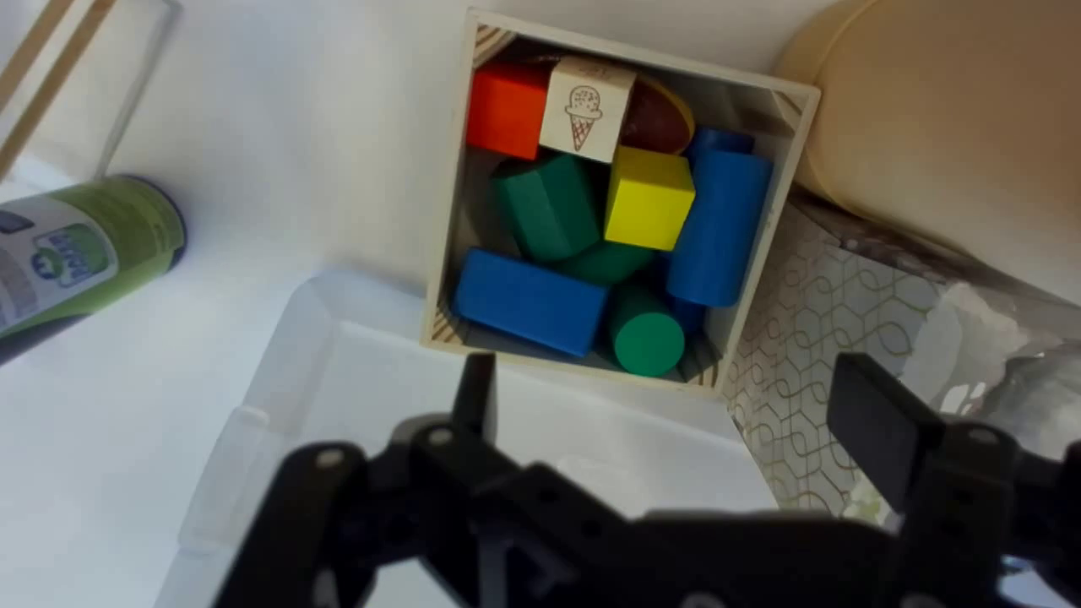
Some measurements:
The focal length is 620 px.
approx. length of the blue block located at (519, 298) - 59 mm
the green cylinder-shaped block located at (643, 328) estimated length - 42 mm
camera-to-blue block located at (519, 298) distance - 252 mm
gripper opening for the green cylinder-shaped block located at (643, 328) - 27 mm
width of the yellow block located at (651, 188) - 32 mm
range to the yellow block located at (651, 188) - 238 mm
